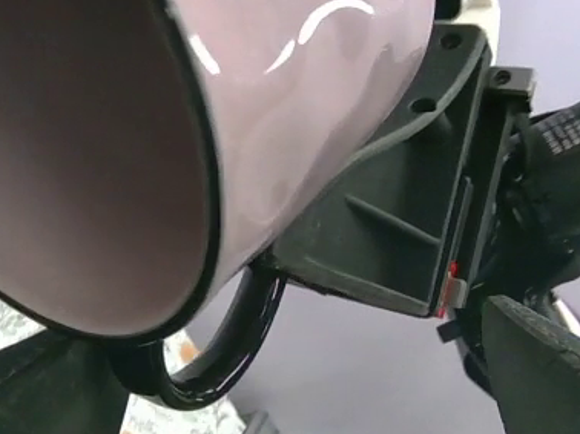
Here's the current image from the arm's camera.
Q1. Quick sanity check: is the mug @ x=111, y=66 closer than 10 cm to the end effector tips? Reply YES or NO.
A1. YES

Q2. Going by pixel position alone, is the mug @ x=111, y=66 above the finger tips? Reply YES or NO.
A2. YES

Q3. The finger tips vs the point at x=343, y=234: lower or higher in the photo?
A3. lower

